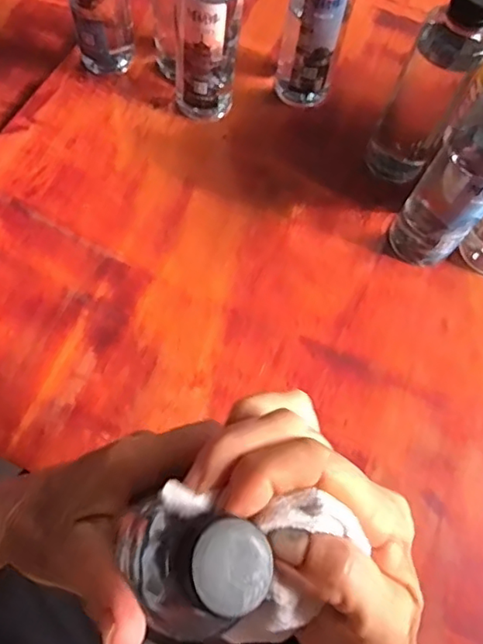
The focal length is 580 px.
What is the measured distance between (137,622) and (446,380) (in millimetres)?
324

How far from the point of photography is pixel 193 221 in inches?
19.53

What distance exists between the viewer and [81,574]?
0.23 metres

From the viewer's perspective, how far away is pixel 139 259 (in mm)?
478

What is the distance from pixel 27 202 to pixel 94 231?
0.07 m

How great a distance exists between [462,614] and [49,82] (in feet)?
1.83

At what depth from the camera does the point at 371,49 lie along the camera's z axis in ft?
1.97

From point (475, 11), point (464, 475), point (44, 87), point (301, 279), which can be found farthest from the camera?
point (44, 87)

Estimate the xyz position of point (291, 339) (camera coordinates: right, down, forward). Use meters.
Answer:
(0.039, 0.014, 0.459)

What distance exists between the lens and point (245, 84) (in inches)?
22.11

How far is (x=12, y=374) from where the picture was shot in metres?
0.43

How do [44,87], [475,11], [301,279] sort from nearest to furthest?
[475,11] → [301,279] → [44,87]

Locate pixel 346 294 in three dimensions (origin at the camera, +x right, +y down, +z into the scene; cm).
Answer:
(8.7, -2.3, 48.2)

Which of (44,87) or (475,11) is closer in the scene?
(475,11)

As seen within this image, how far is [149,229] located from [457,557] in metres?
0.34

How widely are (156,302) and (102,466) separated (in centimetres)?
22.2

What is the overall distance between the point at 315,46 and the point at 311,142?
8.5cm

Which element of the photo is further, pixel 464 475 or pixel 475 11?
pixel 464 475

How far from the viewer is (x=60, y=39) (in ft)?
1.94

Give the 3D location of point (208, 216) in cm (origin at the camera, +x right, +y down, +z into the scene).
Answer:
(-2.9, -9.2, 50.0)

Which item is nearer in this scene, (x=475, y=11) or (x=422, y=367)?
(x=475, y=11)

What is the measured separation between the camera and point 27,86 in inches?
22.12

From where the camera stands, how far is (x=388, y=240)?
0.51m
